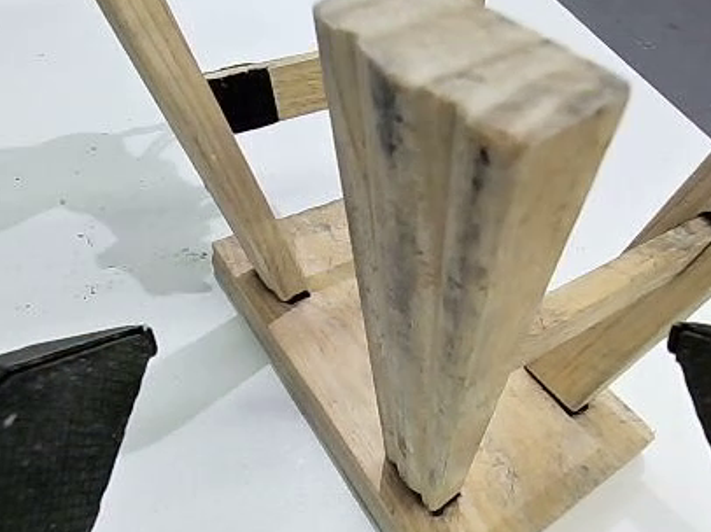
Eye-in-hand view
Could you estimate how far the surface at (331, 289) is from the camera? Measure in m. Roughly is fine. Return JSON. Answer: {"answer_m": 0.30}
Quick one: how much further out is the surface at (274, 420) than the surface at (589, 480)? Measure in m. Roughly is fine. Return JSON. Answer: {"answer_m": 0.05}
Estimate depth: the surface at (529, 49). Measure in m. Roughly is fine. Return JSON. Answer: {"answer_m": 0.07}
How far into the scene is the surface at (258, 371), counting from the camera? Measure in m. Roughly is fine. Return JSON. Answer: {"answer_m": 0.30}
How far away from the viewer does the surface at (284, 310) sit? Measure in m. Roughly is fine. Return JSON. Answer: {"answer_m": 0.29}
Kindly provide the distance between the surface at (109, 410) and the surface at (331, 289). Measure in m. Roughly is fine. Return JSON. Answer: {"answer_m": 0.21}
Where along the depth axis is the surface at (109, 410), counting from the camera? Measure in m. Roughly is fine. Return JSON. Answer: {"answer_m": 0.09}
